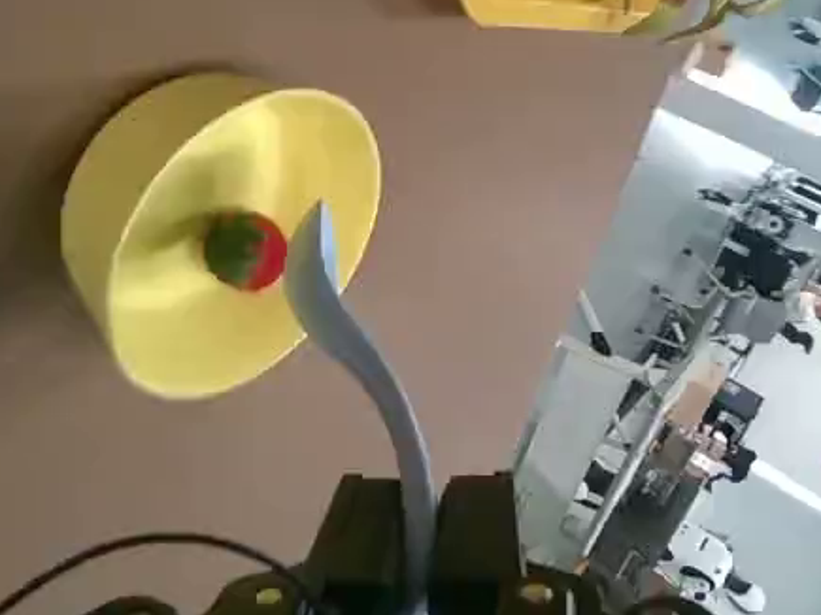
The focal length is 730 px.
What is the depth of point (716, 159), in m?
5.023
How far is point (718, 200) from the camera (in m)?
2.232
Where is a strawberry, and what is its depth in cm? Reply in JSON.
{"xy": [246, 249], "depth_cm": 27.8}
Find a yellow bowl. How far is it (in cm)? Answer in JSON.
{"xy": [168, 314], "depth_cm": 28.1}
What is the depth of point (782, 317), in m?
5.307
